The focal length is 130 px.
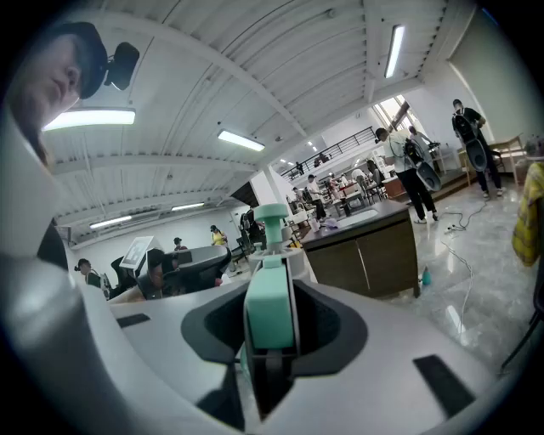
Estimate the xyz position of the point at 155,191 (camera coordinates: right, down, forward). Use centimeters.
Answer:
(-310.0, -64.7, 267.1)

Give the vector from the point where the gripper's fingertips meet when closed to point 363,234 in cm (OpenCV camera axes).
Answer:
(61.4, 6.9, 65.3)

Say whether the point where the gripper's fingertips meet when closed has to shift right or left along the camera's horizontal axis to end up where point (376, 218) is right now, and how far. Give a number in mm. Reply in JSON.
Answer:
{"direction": "right", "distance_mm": 681}

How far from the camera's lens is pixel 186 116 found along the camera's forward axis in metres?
1.386

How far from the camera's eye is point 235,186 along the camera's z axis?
4685 mm

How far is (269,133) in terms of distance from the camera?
9.054 feet

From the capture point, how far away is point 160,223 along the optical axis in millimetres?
3791

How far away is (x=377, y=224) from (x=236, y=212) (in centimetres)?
589.4

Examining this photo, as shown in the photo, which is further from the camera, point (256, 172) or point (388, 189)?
point (256, 172)

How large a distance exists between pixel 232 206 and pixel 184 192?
2579 millimetres

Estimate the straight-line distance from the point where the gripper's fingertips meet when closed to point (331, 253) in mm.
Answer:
938

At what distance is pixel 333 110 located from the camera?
2536 millimetres

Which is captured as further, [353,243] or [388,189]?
[388,189]

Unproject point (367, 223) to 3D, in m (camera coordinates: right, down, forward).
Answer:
(0.614, 0.051, 0.727)

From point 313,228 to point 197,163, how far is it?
2.683m

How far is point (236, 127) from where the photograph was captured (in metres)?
2.143

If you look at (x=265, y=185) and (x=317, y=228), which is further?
(x=265, y=185)

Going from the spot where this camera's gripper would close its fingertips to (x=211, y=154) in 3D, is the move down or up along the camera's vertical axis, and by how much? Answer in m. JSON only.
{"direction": "up", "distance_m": 1.453}

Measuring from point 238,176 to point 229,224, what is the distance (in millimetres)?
2354

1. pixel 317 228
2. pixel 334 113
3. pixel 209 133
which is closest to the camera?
pixel 317 228

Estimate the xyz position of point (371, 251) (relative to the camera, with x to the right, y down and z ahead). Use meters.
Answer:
(0.677, 0.243, 0.749)

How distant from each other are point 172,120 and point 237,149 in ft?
5.559

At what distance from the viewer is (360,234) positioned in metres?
0.767

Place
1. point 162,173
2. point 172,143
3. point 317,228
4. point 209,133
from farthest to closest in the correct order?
point 162,173, point 209,133, point 172,143, point 317,228

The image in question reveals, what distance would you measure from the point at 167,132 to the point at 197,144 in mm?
674

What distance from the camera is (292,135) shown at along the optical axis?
3.229 metres

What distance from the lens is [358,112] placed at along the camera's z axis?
241.4 centimetres
